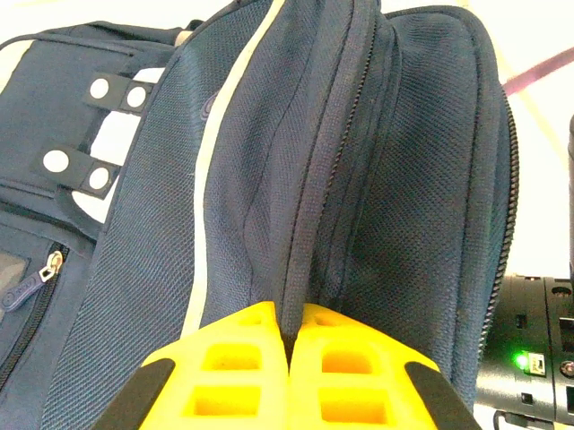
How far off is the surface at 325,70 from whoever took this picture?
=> 8.2 centimeters
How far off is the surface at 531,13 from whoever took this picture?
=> 48.1 centimeters
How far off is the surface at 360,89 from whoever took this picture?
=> 8.1 centimeters
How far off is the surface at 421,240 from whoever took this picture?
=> 9.0 centimeters
